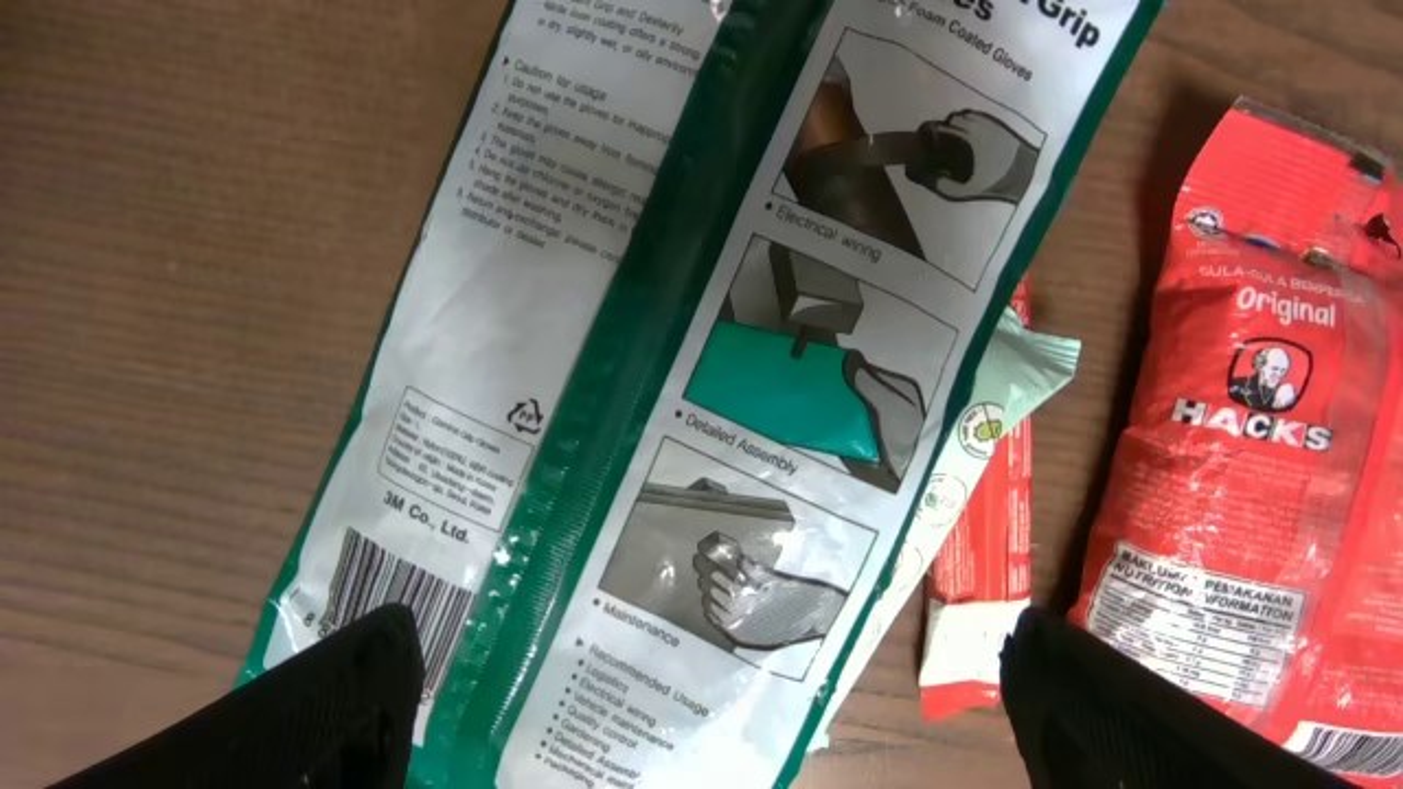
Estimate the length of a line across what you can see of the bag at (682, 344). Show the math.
True size ~ 12.6 cm
Edge pixels: (425, 223), (931, 461)
Size in pixels = sqrt((931 - 425)**2 + (461 - 223)**2) = 559 px
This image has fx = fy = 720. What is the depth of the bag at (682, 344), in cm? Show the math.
Depth = focal length * true size / size in pixels = 720 * 12.6 / 559 = 16.2 cm
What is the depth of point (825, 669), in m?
0.154
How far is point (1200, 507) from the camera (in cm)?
16.7
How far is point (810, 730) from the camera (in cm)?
15.7
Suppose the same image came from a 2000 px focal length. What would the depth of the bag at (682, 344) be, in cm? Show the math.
Depth = focal length * true size / size in pixels = 2000 * 12.6 / 559 = 45.1 cm
